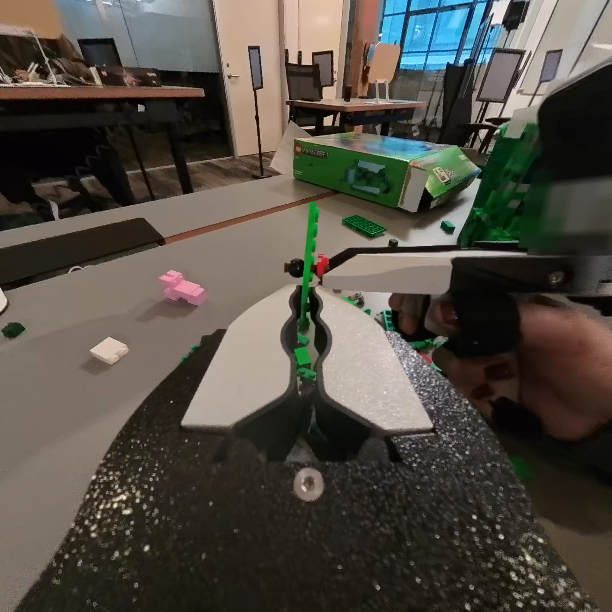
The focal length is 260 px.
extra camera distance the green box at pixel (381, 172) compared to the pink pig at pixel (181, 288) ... 8 inches
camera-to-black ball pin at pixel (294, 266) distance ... 5 inches
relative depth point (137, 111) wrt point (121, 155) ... -73 inches
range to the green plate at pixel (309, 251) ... 5 inches
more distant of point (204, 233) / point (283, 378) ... point (204, 233)
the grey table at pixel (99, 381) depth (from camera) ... 7 inches
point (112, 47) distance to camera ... 67 inches
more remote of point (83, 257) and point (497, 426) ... point (83, 257)
